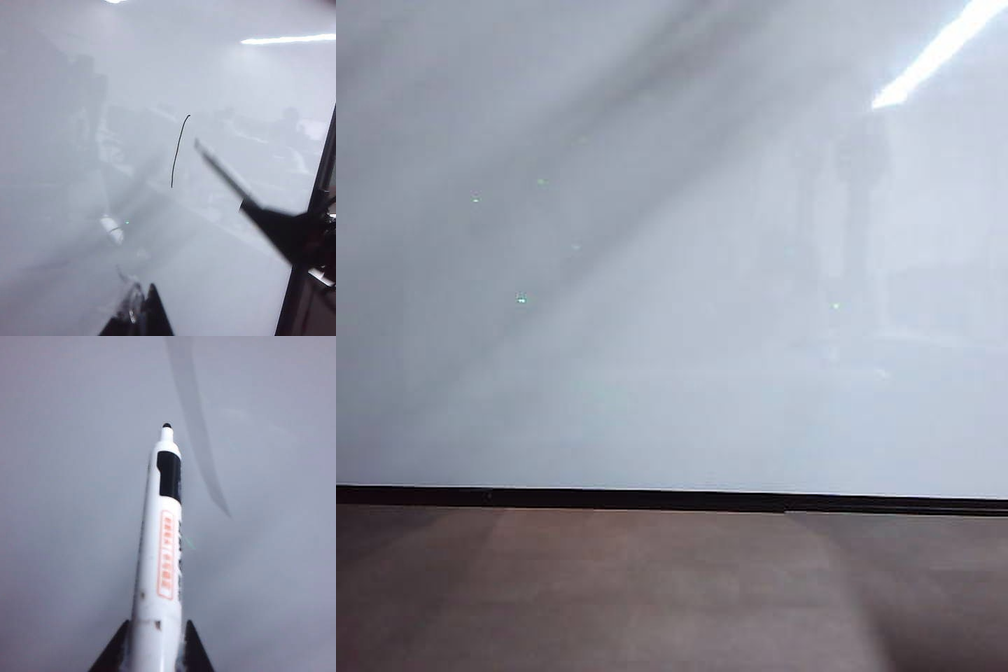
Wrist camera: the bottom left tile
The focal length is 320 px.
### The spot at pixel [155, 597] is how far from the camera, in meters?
0.086 m

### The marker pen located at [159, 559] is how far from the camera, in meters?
0.094 m

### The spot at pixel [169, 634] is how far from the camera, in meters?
0.081 m

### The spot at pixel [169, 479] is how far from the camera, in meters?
0.116 m

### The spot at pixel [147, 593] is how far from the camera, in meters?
0.087 m

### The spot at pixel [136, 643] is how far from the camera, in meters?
0.080 m

